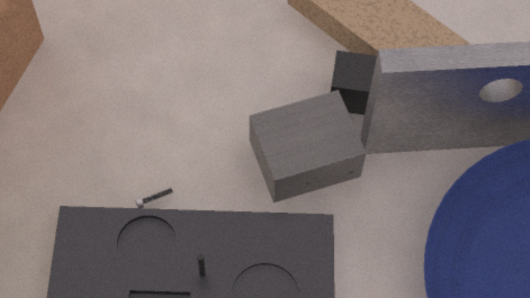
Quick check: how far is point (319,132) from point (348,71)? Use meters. 0.065 m
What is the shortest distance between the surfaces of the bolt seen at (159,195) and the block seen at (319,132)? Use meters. 0.074 m
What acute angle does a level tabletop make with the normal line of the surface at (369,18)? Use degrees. 71 degrees
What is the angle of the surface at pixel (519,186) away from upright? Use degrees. 56 degrees
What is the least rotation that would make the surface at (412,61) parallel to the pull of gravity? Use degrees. 90 degrees
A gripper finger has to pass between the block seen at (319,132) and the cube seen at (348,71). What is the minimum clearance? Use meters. 0.005 m
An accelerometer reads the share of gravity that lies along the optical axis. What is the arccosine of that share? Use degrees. 29 degrees
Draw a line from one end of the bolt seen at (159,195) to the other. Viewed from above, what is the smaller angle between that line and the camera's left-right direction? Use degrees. 24 degrees
